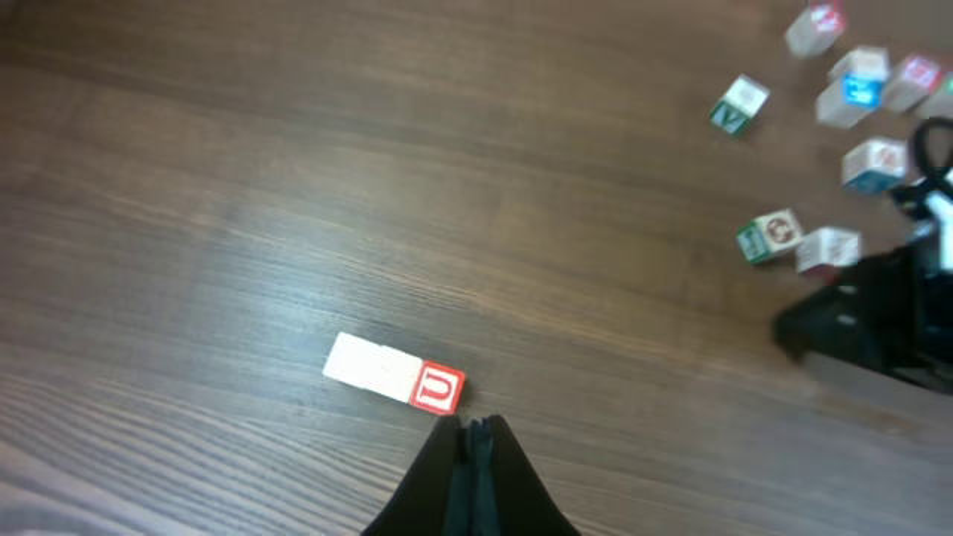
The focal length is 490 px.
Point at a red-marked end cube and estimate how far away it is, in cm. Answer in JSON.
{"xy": [435, 396], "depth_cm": 31.9}
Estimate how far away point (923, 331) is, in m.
0.261
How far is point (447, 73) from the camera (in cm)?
43.4
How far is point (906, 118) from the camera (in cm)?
45.0
